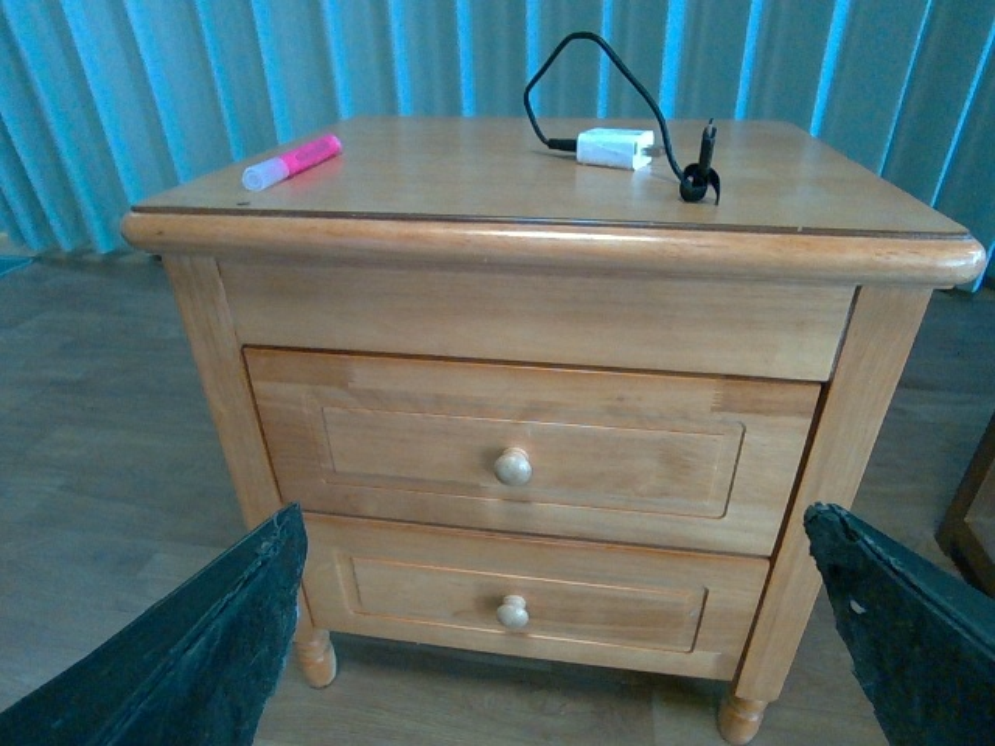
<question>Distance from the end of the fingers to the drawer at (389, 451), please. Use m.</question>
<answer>0.354 metres</answer>
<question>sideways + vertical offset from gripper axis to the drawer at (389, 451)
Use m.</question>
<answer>left 0.087 metres; down 0.196 metres</answer>
